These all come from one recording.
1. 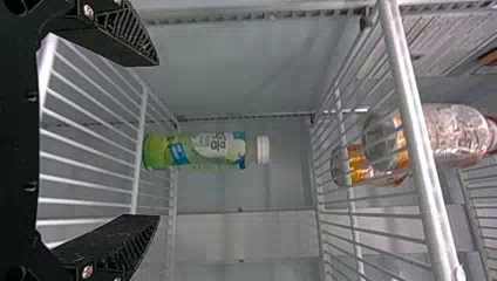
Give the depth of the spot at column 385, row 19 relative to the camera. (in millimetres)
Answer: 205
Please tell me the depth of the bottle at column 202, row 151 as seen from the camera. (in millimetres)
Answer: 346
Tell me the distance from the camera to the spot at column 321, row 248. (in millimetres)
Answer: 461
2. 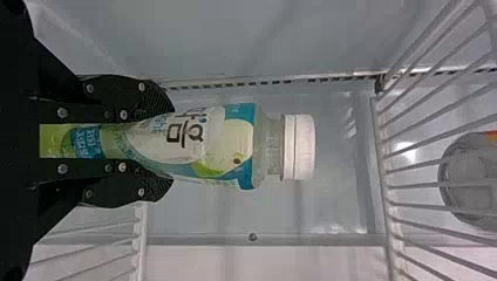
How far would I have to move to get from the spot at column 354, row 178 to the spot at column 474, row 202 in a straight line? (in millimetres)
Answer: 155
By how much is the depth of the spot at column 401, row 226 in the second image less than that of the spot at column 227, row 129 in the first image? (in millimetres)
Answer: 278
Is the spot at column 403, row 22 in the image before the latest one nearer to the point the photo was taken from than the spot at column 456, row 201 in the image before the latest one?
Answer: Yes
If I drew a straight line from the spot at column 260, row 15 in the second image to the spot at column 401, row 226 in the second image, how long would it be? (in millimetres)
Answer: 249
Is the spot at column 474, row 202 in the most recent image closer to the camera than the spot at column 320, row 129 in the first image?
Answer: Yes
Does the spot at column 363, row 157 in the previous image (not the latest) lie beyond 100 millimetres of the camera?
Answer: Yes
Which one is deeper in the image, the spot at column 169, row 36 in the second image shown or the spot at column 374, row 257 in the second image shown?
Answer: spot at column 374, row 257 in the second image shown
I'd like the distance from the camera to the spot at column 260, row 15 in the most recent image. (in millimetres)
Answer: 197
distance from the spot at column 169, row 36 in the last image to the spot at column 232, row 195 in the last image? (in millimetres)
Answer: 197
